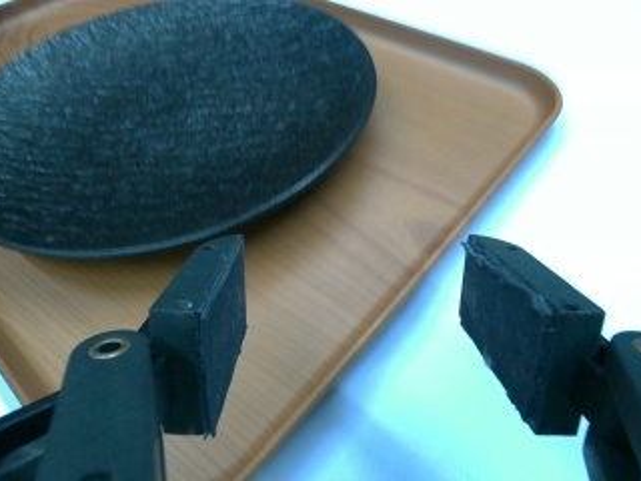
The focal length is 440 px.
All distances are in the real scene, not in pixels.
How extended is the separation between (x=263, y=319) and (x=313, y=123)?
9.6cm

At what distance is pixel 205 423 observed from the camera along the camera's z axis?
0.073 meters

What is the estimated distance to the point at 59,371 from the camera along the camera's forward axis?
149 mm

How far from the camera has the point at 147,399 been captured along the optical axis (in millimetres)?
55

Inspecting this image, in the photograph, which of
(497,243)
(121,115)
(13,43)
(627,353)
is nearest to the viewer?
(627,353)

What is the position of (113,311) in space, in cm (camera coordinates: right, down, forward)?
(-7.8, 2.7, 16.3)

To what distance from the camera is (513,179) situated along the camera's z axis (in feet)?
0.645

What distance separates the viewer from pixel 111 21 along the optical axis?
267mm

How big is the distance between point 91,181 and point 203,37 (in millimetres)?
123

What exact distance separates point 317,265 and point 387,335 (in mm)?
38

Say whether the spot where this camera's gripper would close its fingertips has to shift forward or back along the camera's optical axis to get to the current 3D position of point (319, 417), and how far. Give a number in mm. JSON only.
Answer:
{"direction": "forward", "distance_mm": 25}

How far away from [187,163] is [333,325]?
0.107 meters

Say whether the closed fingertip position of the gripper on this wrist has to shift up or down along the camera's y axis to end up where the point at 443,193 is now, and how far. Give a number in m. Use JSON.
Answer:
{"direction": "up", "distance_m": 0.027}

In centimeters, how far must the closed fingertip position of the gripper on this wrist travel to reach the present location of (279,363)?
5.3

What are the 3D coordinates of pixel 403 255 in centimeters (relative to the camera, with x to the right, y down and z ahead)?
(3.2, 0.6, 17.0)

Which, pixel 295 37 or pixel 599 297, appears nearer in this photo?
pixel 599 297

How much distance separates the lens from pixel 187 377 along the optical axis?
7.1 cm

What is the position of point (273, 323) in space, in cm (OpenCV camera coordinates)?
(-1.7, 3.0, 15.6)

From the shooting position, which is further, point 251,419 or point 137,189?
point 137,189

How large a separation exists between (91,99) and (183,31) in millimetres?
73

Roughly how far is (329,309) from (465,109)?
0.446ft

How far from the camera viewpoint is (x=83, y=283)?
17.2 centimetres

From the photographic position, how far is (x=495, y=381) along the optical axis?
0.141 m

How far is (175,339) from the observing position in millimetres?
69

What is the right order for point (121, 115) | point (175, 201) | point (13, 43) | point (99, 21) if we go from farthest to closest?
point (13, 43), point (99, 21), point (121, 115), point (175, 201)

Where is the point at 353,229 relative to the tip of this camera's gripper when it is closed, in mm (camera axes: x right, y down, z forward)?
(6, -11, 68)

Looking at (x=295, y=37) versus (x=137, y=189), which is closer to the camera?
(x=137, y=189)
